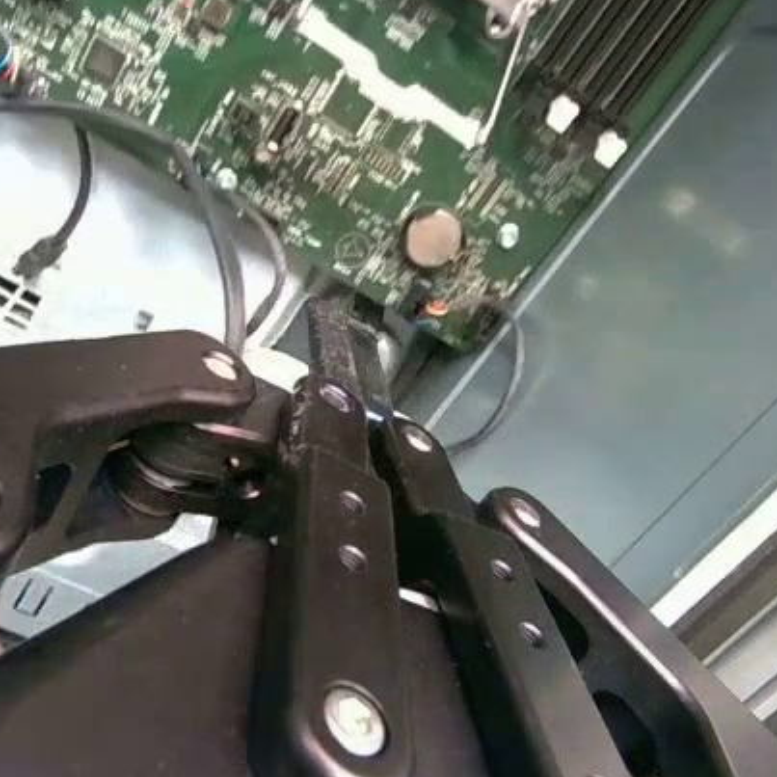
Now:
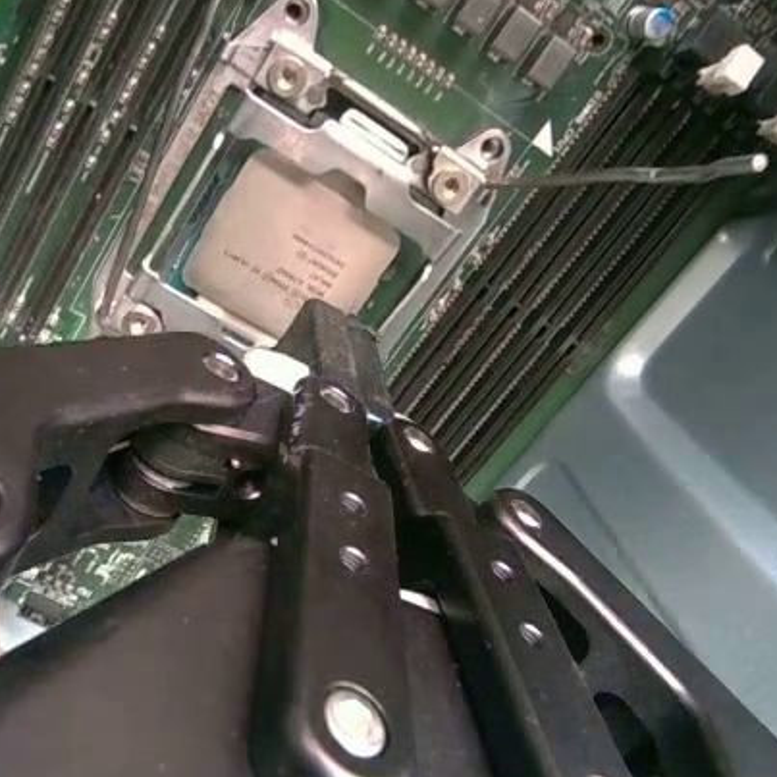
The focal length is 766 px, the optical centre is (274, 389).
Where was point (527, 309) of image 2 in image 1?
out of view
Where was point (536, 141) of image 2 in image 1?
out of view
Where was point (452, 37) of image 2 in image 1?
out of view
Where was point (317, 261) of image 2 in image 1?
out of view
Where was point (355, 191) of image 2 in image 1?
out of view
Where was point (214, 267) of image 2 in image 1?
out of view
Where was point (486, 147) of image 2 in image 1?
out of view
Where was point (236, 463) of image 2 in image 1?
moved
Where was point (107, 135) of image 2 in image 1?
out of view
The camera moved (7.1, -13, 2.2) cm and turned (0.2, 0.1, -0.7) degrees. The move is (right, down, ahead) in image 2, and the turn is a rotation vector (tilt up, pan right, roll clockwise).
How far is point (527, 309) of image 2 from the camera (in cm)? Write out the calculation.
Same point in image 1: out of view, so can't triangulate
Depth by eye: about 20.5 cm
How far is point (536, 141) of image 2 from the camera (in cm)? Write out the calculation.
Same point in image 1: out of view, so can't triangulate
Depth by eye: about 18.7 cm
